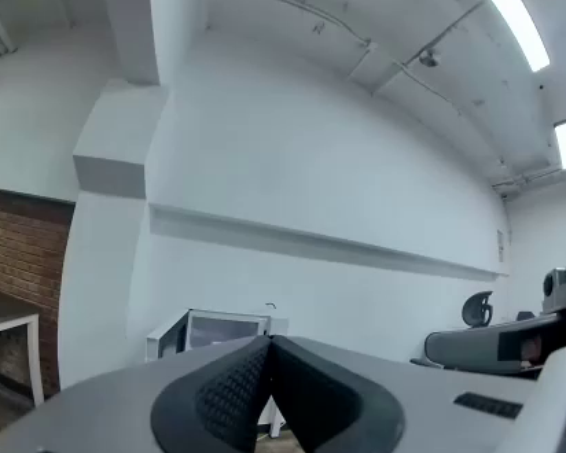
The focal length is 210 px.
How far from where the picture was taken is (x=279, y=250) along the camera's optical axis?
4.410ft

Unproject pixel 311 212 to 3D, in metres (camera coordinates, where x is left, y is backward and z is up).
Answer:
(-0.175, -1.279, 0.090)

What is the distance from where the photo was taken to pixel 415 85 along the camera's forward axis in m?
1.72

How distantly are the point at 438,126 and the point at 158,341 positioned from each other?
10.439ft

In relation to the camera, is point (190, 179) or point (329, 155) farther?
point (329, 155)

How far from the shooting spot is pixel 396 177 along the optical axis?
5.441 feet

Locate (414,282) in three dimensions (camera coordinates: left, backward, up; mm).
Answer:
(-1236, -1739, -509)

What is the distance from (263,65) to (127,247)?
1636 mm

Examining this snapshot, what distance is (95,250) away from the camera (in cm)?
79.9

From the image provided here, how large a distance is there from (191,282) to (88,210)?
692 mm

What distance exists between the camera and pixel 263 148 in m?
1.25

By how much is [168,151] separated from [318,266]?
1.20m

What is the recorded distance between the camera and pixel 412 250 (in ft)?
5.12

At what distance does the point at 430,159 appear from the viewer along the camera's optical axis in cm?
198.2

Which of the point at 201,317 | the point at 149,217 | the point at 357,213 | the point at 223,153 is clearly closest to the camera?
the point at 201,317

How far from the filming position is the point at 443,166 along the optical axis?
2075 mm

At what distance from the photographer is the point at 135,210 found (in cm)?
91.2

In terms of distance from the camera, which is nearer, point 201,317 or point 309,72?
point 201,317

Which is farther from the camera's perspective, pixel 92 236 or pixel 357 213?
pixel 357 213

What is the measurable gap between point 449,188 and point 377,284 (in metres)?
1.54

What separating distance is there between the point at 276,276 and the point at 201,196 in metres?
0.67

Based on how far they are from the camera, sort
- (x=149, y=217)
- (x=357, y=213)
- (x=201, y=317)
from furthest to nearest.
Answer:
(x=357, y=213)
(x=149, y=217)
(x=201, y=317)

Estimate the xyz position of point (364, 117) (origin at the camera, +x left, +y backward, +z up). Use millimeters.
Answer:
(-737, -1696, 981)
